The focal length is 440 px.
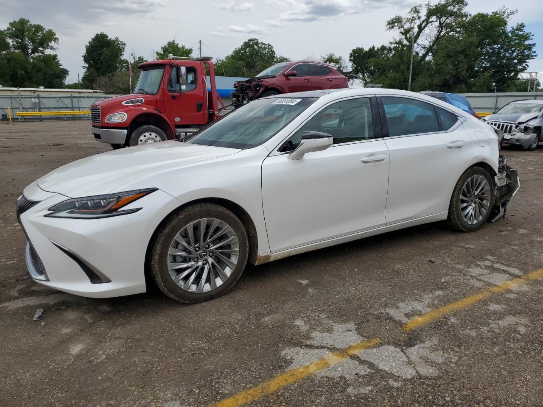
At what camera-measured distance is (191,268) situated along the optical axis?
3.15 meters

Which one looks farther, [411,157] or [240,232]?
[411,157]

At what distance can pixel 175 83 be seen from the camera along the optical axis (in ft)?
33.8

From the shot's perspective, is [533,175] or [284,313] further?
[533,175]

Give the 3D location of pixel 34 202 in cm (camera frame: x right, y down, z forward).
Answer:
(-164, -1, 303)

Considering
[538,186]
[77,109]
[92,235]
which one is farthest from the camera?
[77,109]

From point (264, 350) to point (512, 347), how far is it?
149cm

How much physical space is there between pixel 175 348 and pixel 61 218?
43.7 inches

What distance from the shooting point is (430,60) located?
188 feet

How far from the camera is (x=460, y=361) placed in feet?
8.25

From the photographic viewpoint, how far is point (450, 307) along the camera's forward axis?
124 inches

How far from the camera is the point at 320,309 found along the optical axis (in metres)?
3.16

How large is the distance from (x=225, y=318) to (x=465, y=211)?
307 centimetres

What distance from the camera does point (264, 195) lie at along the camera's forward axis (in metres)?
3.37

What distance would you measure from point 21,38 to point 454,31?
218 feet

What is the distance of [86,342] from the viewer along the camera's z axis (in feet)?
9.01

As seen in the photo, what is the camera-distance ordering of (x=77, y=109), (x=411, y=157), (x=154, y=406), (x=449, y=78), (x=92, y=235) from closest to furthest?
(x=154, y=406), (x=92, y=235), (x=411, y=157), (x=77, y=109), (x=449, y=78)

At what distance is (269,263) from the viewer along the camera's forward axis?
4.09 metres

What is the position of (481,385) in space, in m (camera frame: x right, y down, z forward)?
(1.10, 0.96, 2.30)

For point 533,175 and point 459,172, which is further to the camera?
point 533,175

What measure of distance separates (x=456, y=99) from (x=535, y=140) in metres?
2.58

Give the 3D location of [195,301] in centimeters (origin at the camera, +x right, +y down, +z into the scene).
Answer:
(-56, 72, 322)

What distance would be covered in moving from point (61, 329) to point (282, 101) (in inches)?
105
